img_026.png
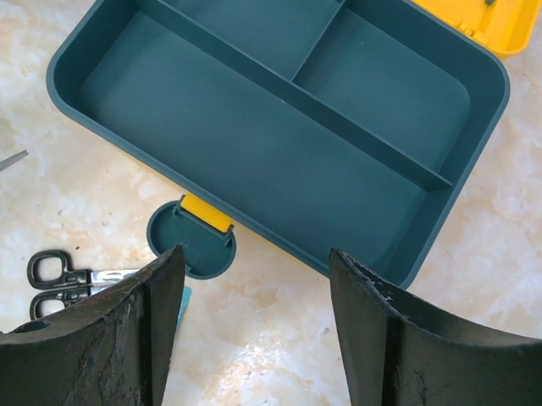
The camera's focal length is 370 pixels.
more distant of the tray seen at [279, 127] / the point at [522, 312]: the point at [522, 312]
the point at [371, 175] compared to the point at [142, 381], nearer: the point at [142, 381]
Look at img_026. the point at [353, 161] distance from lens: 216 millimetres
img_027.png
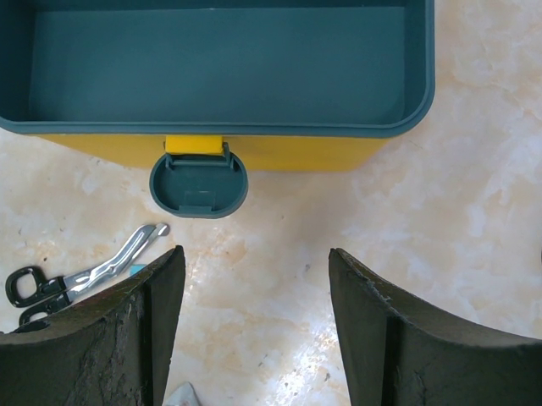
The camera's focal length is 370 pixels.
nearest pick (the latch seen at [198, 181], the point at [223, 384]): the latch seen at [198, 181]
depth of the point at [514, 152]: 284 millimetres
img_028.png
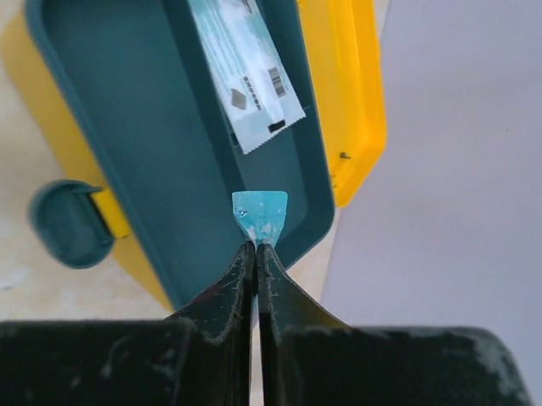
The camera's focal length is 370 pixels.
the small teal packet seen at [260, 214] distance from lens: 141 millimetres
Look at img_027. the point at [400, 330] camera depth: 74 millimetres
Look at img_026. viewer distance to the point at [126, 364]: 83 millimetres
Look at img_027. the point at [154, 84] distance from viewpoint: 195 millimetres
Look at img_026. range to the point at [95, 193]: 301 millimetres
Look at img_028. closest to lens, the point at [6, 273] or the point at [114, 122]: the point at [114, 122]
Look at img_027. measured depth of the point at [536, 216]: 279 millimetres
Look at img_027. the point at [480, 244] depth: 280 millimetres
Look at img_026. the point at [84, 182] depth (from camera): 301 millimetres
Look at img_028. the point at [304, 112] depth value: 269 millimetres
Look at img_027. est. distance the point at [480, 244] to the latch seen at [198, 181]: 224 millimetres
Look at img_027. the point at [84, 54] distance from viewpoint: 198 millimetres
